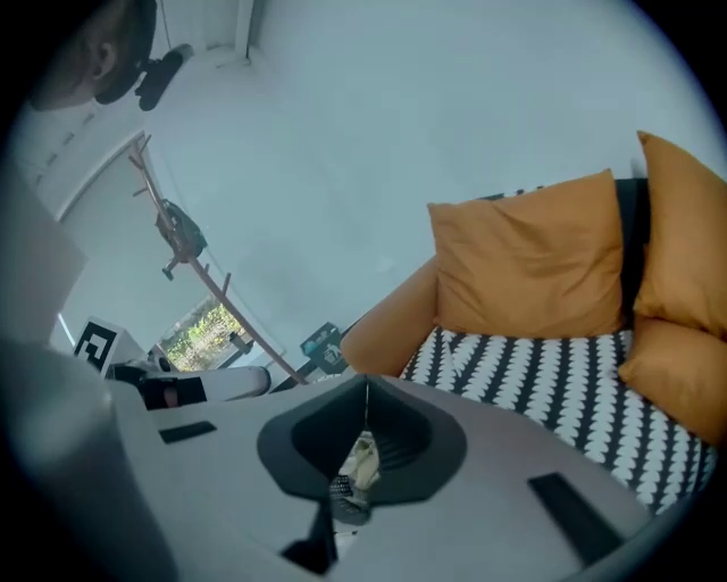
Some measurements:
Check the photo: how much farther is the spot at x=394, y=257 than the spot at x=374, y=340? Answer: 26.5 inches.
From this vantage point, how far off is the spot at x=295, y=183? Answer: 39.8 inches.
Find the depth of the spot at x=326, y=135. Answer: 32.1 inches.
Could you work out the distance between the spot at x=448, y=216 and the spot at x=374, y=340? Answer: 15.1 inches.
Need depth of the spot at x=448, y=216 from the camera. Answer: 16.4 inches.
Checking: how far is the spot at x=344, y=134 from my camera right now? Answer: 28.8 inches.
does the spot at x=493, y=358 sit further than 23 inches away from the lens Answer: No.
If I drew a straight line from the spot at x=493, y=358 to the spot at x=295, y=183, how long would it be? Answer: 53.6 inches.
